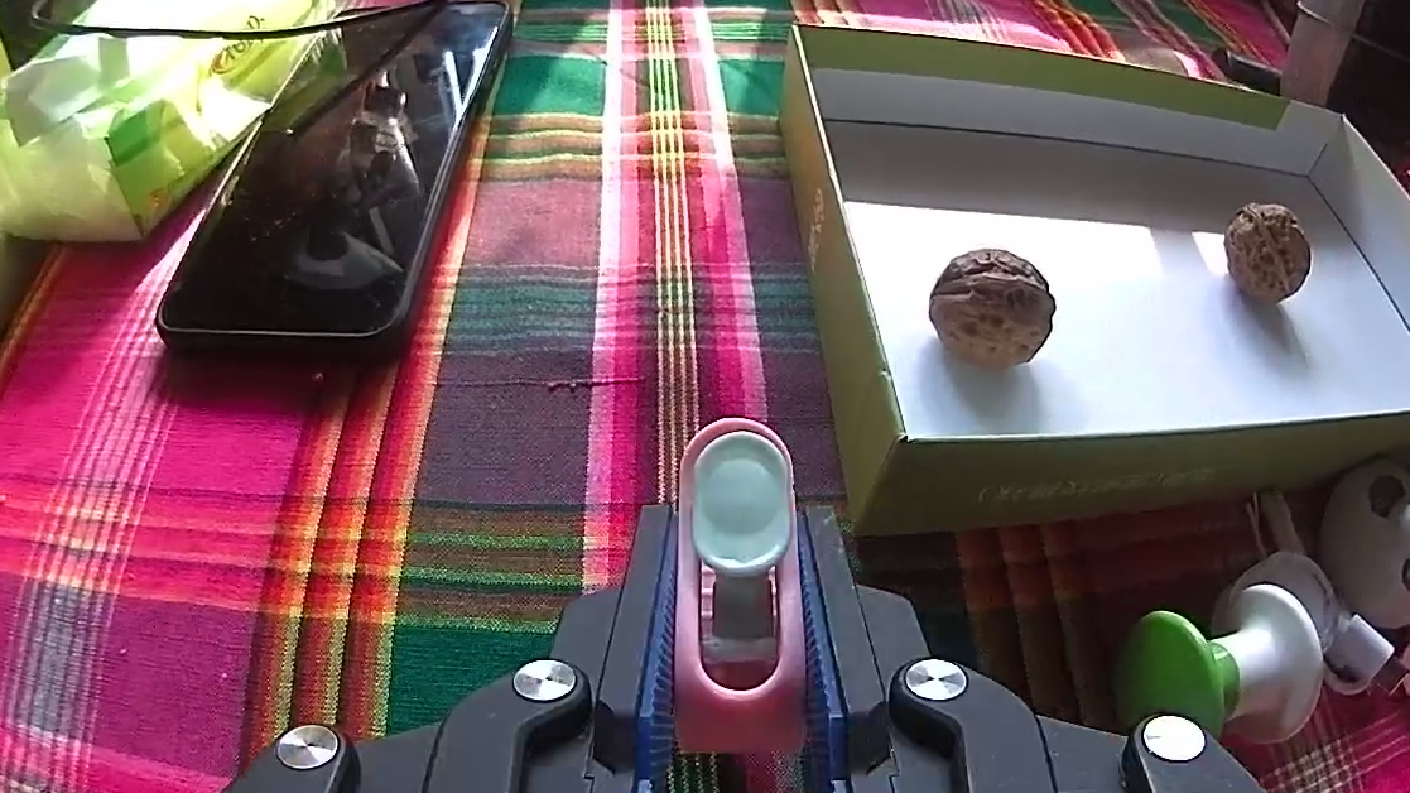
**Question:** Which way must the black phone move to reach the pink clip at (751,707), left or right?
(1) right
(2) left
**Answer:** 1

**Question:** Camera-relative depth: does the pink clip move closer or farther to get to the black phone?
(1) farther
(2) closer
**Answer:** 1

**Question:** Please say whether the pink clip is narrow enough for gripper fingers that open to 0.03 m.
(1) No
(2) Yes
**Answer:** 2

**Question:** Image question: is the pink clip up or down from the black phone?
(1) up
(2) down
**Answer:** 2

